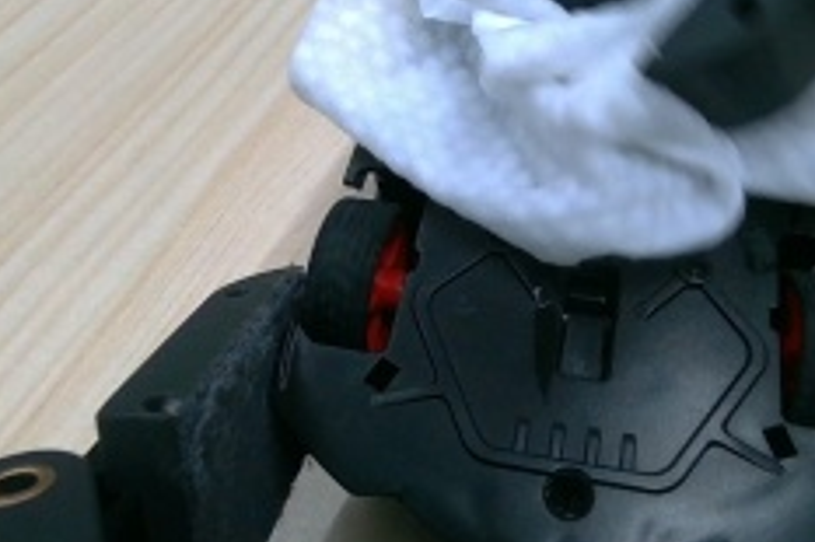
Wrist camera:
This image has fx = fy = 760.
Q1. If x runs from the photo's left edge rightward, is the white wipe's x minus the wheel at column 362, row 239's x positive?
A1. yes

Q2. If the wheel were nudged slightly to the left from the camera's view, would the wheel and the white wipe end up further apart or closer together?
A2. further apart

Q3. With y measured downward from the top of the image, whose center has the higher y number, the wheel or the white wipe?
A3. the wheel

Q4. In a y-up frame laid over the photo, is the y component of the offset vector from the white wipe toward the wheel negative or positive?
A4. negative

